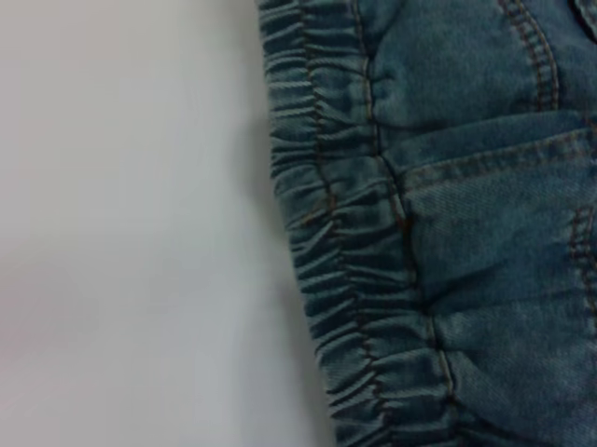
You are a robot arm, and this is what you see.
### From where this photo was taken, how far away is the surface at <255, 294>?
21.8 cm

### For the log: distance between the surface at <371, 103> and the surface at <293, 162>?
3.9 cm

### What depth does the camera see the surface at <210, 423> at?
20.6 cm

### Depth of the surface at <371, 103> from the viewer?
22.6 cm

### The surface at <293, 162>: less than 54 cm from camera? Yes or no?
yes

